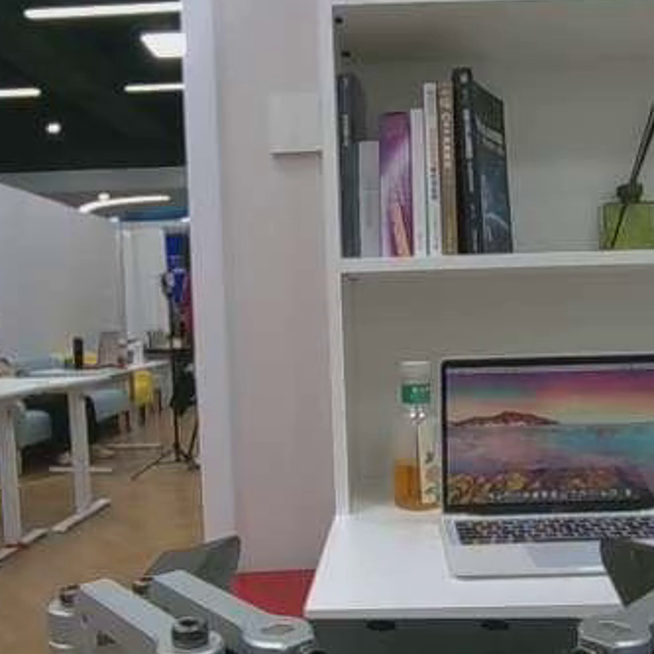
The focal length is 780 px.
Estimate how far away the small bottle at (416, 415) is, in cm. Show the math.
Physical span ≈ 20.1 cm
Edge pixels: (416, 362), (416, 509)
Apparent span = 509 - 362 = 147 px
Depth = focal length × physical span / apparent span = 780 × 20.1 / 147 = 106.7 cm
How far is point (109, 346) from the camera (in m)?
4.993
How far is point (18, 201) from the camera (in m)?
6.010
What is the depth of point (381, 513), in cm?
104.8
